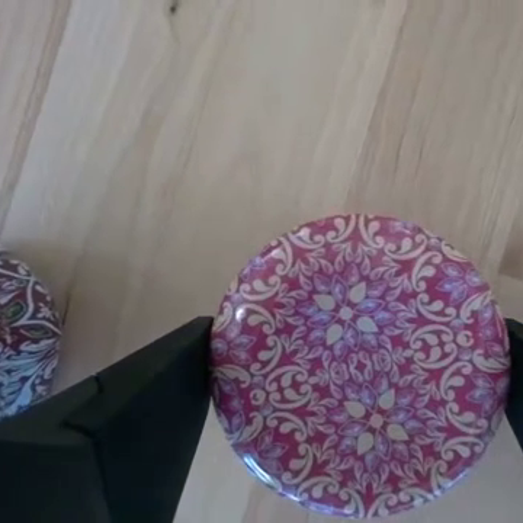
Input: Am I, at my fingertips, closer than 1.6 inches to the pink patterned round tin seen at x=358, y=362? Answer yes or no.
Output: yes
